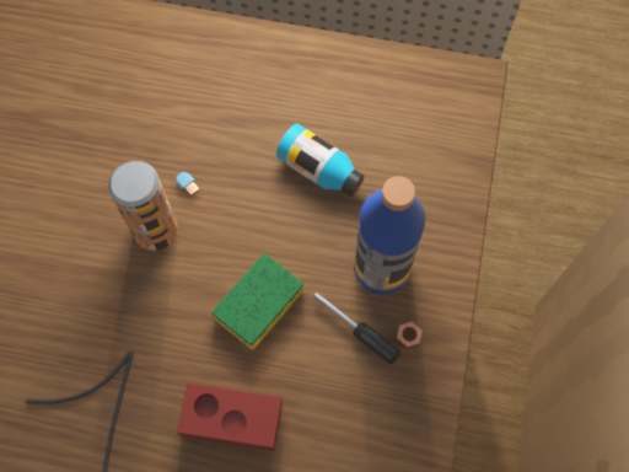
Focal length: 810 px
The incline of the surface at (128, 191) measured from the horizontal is 0°.
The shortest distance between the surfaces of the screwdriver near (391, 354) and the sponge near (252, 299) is 1.5 centimetres.
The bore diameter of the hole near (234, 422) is 2.6 centimetres.
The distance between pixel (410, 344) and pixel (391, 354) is 2.7 centimetres.
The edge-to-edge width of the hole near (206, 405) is 2.6 centimetres.
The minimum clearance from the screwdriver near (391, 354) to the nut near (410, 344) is 0.7 centimetres.
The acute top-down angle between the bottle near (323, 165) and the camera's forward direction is 54°.
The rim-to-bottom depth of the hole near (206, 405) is 1.2 centimetres.
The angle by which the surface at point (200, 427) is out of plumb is 90°.
